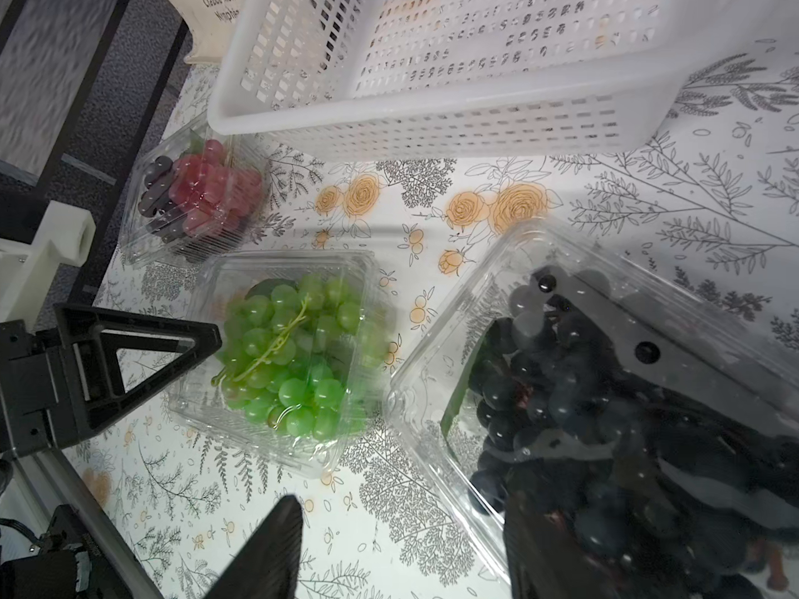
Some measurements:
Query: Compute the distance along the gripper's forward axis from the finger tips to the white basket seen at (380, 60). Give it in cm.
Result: 37.1 cm.
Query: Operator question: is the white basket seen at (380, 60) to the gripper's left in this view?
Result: Yes.
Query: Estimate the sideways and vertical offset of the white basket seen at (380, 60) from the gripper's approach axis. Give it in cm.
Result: Left 2.1 cm, up 12.2 cm.
